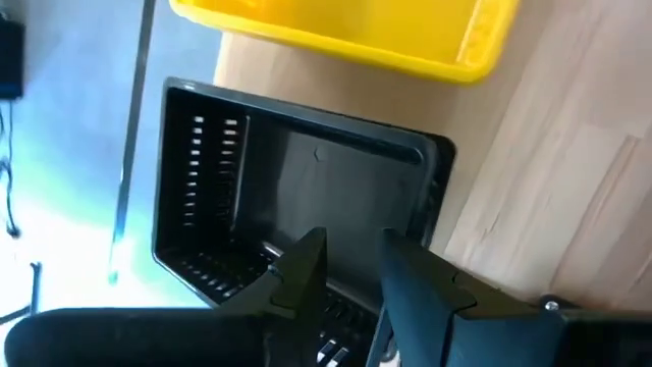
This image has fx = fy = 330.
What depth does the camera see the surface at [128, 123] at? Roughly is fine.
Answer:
1.7 meters
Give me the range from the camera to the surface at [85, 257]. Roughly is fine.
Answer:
2.0 meters
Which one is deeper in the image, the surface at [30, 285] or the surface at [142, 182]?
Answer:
The surface at [30, 285]
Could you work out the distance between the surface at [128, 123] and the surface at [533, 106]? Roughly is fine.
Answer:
1.9 meters
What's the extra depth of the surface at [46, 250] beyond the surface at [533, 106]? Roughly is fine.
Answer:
1.9 meters
